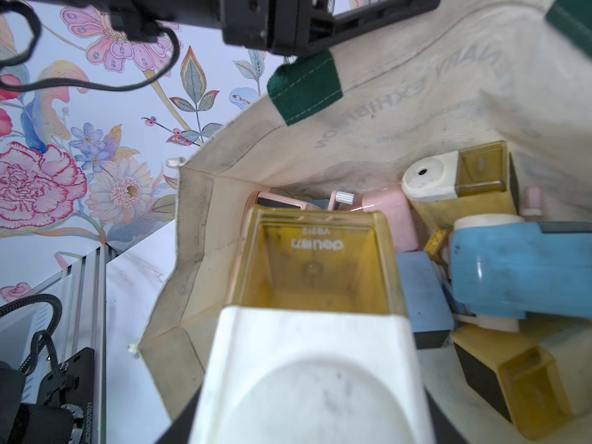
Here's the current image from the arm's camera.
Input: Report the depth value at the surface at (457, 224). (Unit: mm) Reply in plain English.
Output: The surface at (457, 224) appears at a camera distance of 205mm.
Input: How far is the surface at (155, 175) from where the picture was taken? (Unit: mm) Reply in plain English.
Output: Looking through the camera, the surface at (155, 175) is about 505mm away.
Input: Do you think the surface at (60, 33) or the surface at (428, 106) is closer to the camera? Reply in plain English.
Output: Of the surface at (60, 33) and the surface at (428, 106), the lower depth value goes to the surface at (428, 106).
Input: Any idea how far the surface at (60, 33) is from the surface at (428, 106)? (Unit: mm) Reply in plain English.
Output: The surface at (60, 33) and the surface at (428, 106) sit about 493mm from each other.
